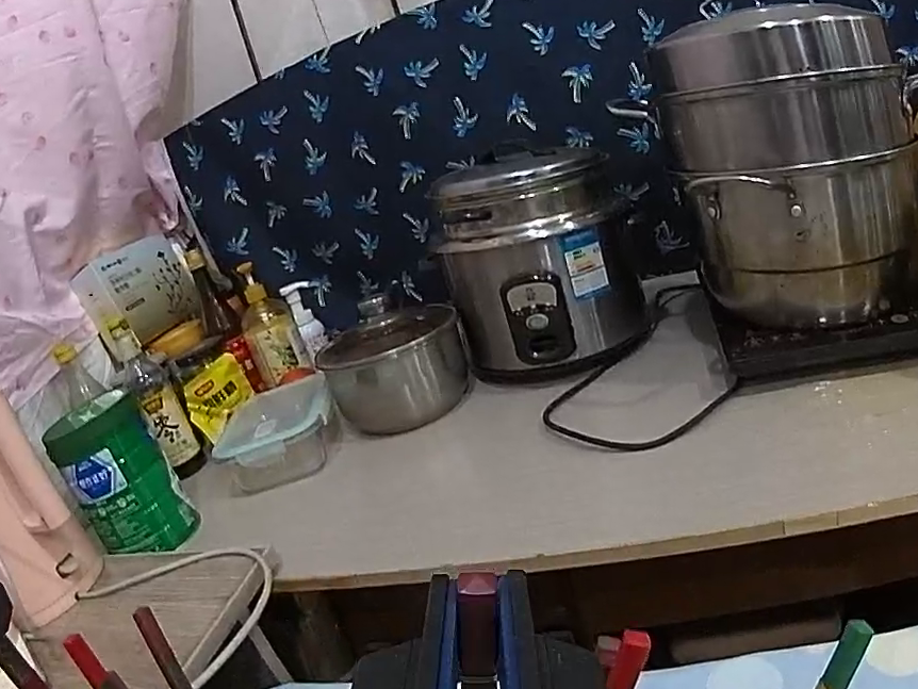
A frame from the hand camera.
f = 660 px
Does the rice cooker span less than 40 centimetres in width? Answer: yes
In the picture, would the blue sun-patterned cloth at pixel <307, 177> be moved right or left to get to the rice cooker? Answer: right
